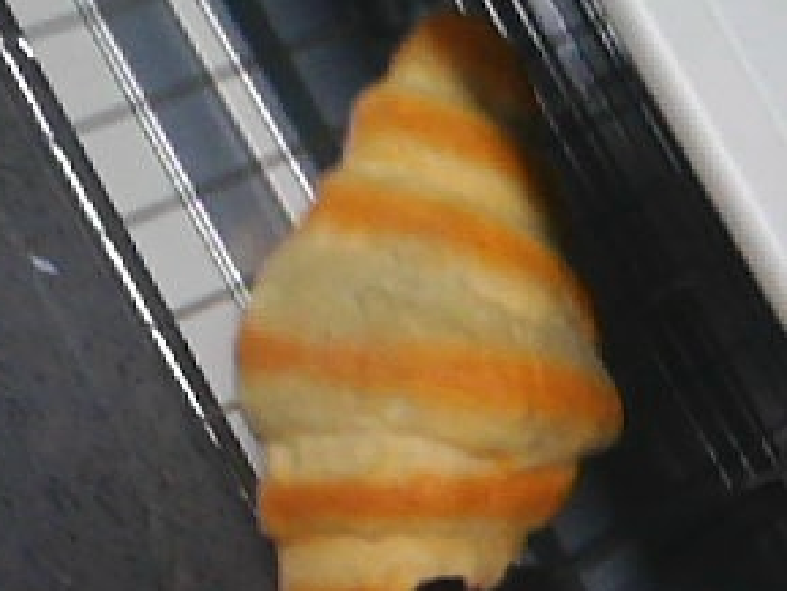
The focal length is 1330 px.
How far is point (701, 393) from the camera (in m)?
0.389
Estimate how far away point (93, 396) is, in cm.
33.8
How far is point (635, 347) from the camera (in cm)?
38.6
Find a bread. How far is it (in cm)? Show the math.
Pixel: (426, 385)
Edge pixels: (244, 404), (589, 313)
Size in the image = sqrt((589 - 244)^2 + (404 - 313)^2) = 357 px
Actual size: about 7.2 cm
Distance = focal length * actual size / size in the image = 1330 * 7.2 / 357 = 26.8 cm
